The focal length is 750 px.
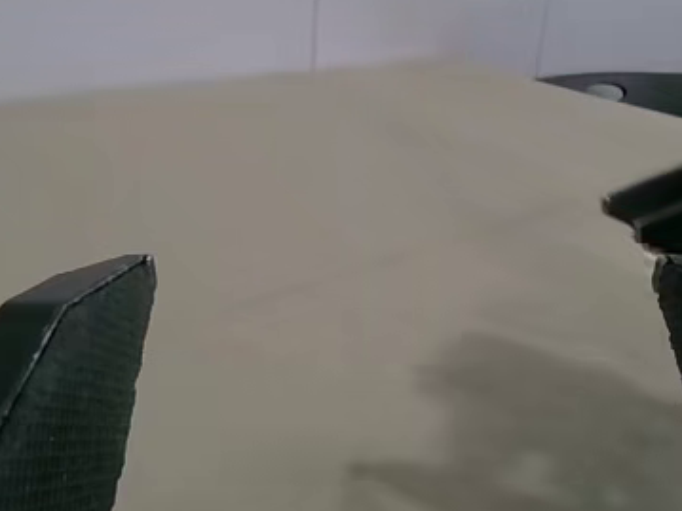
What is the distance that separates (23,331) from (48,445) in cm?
1.1

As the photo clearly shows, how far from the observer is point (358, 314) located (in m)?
0.315

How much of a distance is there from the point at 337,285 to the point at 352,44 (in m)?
0.497

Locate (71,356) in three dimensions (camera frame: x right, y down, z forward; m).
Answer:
(-0.027, 0.010, 0.076)

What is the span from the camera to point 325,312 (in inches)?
12.39

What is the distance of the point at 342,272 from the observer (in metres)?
0.349

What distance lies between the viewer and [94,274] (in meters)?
0.090

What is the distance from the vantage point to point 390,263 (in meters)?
0.360

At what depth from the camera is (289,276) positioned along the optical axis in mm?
341

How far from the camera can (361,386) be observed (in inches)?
10.57

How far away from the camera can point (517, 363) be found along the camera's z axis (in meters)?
0.288

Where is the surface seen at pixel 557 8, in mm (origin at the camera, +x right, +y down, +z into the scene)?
(257, -294, 871)

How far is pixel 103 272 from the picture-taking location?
0.091 m

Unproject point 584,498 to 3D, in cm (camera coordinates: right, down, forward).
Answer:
(7.3, 7.3, 22.7)

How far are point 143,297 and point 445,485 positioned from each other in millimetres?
153

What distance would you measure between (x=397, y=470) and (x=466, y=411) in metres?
0.040
